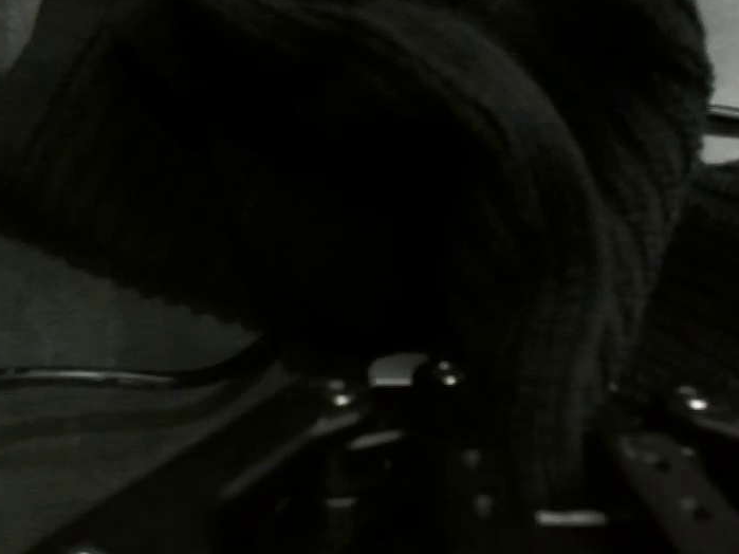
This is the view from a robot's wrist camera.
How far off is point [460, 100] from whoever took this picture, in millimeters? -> 138
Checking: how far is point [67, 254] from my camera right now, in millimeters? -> 207
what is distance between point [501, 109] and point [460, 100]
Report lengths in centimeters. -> 0.7
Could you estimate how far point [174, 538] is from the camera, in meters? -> 0.089
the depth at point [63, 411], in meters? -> 0.204
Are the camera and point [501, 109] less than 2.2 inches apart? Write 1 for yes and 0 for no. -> 0
